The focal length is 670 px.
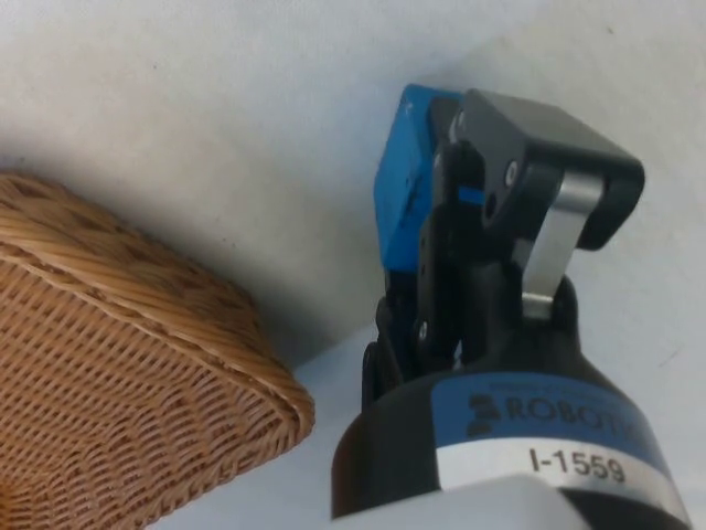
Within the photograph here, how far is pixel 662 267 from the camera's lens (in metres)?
0.326

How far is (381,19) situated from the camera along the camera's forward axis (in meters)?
0.231

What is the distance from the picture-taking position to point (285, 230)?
29.9 cm

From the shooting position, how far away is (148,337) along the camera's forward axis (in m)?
0.323

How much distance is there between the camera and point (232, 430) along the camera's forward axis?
1.062ft

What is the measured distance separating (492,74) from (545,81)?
0.021 m

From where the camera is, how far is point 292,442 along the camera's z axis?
0.986ft

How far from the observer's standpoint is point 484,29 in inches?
9.26

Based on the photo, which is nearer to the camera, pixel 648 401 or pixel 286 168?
pixel 286 168

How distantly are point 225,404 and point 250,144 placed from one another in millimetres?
137

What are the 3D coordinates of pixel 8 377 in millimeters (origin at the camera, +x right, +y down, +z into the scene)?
(-176, 51, 344)

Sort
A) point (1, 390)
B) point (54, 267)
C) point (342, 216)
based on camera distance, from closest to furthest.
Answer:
point (54, 267), point (342, 216), point (1, 390)

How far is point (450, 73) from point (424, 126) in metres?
0.028

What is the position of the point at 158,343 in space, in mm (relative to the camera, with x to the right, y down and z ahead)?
(-96, 32, 327)

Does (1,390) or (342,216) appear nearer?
(342,216)

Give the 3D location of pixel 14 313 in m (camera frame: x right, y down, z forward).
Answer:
(-0.156, 0.016, 0.310)

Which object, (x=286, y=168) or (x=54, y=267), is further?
(x=286, y=168)

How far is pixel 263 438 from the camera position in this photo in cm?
30.3

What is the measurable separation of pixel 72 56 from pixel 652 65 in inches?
8.20

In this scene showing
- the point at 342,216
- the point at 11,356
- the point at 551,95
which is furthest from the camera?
the point at 11,356

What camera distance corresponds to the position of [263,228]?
29.7cm

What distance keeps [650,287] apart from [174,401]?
25.0cm
